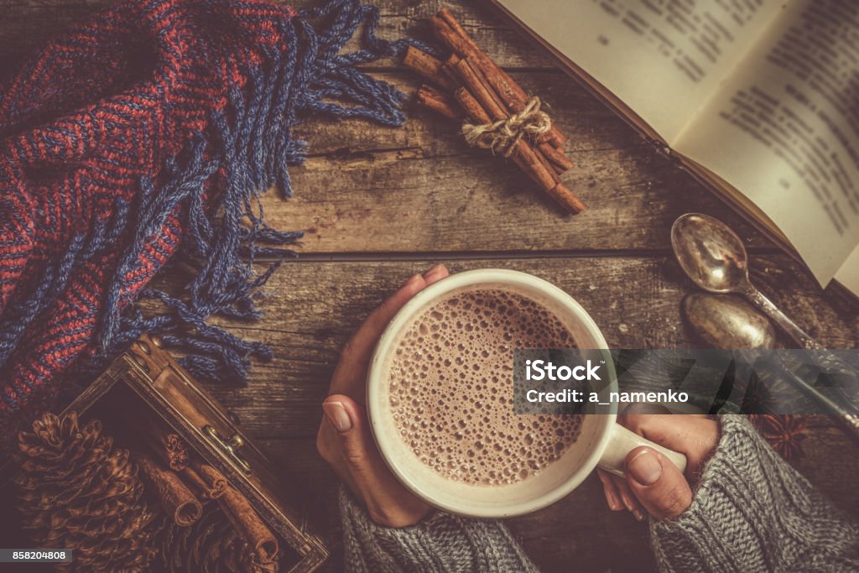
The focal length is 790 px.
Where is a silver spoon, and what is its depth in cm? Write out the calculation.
Location: (724, 266)
Opposite edges: (674, 221), (822, 349)
Size in the image = √((822 - 674)² + (349 - 221)²) = 196 px
Actual size ≈ 9.1 cm
Depth = focal length × actual size / size in the image = 790 × 9.1 / 196 = 36.7 cm
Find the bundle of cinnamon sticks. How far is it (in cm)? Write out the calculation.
Location: (489, 105)
Opposite edges: (430, 21), (583, 210)
Size in the image = √((583 - 430)² + (210 - 21)²) = 243 px
Actual size ≈ 11.1 cm
Depth = focal length × actual size / size in the image = 790 × 11.1 / 243 = 36.1 cm
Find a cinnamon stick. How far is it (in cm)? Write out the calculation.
Location: (486, 66)
Opposite edges: (435, 14), (561, 143)
Size in the image = √((561 - 435)² + (143 - 14)²) = 180 px
Actual size ≈ 8.2 cm
Depth = focal length × actual size / size in the image = 790 × 8.2 / 180 = 36.0 cm
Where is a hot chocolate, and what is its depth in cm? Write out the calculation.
Location: (475, 388)
Opposite edges: (461, 292), (491, 485)
Size in the image = √((491 - 461)² + (485 - 292)²) = 195 px
Actual size ≈ 8.2 cm
Depth = focal length × actual size / size in the image = 790 × 8.2 / 195 = 33.2 cm
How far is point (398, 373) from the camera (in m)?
0.33
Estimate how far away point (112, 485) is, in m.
0.30
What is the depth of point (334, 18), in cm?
37.1
